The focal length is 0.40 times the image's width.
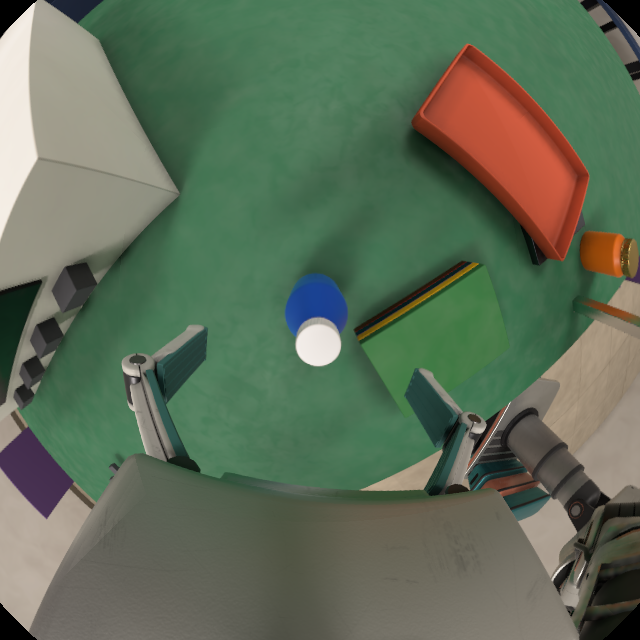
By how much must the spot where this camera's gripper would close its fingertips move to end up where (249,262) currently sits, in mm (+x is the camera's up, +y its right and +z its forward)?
(101, -81, 135)

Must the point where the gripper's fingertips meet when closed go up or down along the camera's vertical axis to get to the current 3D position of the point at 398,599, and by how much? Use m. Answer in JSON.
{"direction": "down", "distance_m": 0.016}

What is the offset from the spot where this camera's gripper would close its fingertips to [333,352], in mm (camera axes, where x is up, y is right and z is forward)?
(9, 15, -2)

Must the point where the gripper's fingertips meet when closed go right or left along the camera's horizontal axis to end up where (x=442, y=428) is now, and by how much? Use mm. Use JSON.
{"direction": "right", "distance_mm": 74}

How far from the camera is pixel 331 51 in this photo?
0.712 feet

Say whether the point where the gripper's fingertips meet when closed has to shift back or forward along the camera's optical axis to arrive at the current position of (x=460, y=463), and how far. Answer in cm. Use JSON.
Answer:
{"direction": "back", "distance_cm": 8.1}

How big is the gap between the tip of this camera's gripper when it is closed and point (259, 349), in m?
0.18

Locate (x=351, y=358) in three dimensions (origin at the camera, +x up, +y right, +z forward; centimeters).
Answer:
(-5.2, 4.3, 34.5)

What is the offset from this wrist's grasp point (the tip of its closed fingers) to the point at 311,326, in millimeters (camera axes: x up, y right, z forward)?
(26, 0, -8)

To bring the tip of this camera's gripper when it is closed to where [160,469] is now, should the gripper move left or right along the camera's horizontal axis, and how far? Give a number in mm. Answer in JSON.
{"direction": "left", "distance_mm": 27}

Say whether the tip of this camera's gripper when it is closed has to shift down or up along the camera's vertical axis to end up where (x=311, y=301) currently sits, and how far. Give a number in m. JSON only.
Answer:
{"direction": "up", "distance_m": 0.045}

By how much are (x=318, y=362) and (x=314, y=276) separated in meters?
0.13

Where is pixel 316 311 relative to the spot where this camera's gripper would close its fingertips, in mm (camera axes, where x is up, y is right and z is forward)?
(37, 3, 24)

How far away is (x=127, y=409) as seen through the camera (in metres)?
0.37

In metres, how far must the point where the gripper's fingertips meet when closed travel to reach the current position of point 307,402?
0.21

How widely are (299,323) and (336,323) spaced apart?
2.9 centimetres

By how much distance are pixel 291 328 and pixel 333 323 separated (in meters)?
0.06

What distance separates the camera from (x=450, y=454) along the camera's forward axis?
0.09 meters

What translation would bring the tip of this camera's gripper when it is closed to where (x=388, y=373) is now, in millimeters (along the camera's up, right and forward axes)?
(-33, 86, 121)

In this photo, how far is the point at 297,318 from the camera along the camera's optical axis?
20.3 cm
